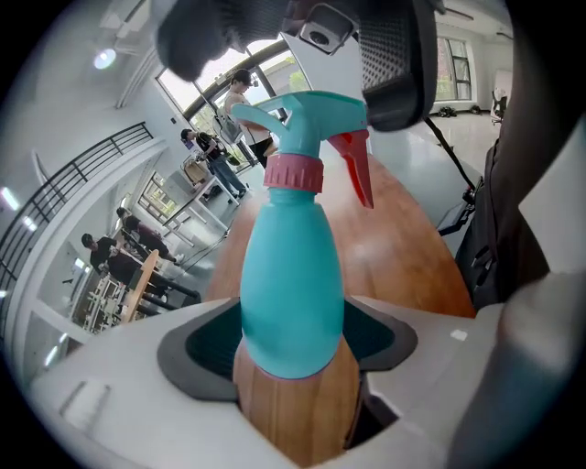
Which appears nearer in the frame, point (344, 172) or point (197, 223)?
point (344, 172)

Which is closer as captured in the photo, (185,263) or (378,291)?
(378,291)

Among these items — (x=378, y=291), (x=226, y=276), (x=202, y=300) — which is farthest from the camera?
(x=202, y=300)

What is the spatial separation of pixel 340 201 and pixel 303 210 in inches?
11.84

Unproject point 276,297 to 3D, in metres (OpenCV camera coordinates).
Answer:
(-0.010, 0.042, 0.082)

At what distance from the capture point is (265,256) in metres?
0.086

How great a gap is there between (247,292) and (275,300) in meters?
0.023

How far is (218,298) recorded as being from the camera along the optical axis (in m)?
0.327

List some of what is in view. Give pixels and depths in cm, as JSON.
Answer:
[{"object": "pink collar", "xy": [293, 171], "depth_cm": 8.2}]

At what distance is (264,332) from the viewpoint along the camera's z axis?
0.272 ft

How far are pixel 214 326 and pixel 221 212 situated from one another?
316.6cm

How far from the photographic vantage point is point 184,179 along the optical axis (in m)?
3.857

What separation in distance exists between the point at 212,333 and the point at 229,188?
300.1 centimetres

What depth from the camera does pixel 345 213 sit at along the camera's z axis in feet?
1.052

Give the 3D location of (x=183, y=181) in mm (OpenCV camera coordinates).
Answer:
(-3658, -1628, 3813)

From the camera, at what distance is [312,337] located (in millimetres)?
81

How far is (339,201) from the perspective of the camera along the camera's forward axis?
1.173 feet

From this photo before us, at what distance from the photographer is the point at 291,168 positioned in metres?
0.082
